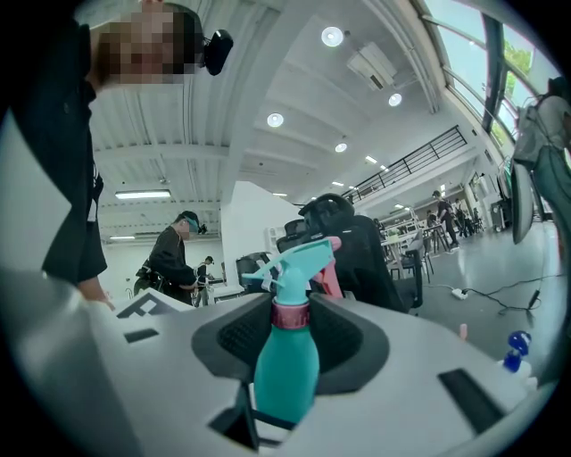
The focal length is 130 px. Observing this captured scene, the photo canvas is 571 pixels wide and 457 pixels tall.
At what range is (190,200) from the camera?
2966 millimetres

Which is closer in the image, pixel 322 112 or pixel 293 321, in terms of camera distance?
pixel 293 321

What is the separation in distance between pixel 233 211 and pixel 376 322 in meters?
3.668

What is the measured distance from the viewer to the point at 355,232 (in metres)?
0.535

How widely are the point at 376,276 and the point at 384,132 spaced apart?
235.09 inches

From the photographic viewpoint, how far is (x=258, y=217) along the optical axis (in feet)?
12.538

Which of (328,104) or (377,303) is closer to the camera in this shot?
(377,303)

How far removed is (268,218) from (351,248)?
11.906 ft

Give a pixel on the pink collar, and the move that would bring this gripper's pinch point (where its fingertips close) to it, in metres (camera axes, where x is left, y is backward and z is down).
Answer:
(290, 315), offset (-0.007, 0.009, 0.019)

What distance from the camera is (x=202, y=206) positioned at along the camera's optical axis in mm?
3181

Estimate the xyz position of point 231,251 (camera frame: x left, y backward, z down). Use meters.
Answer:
(1.409, -3.041, 0.572)

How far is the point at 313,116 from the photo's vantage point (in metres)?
3.532

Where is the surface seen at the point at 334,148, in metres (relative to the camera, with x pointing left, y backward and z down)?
(-1.811, -4.975, -3.269)

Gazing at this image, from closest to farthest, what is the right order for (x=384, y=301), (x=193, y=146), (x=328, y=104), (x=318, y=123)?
(x=384, y=301) → (x=193, y=146) → (x=328, y=104) → (x=318, y=123)

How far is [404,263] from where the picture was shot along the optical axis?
149.0 cm

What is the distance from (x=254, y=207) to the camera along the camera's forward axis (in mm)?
3835

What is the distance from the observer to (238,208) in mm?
3474

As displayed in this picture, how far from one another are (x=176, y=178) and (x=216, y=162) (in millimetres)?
958
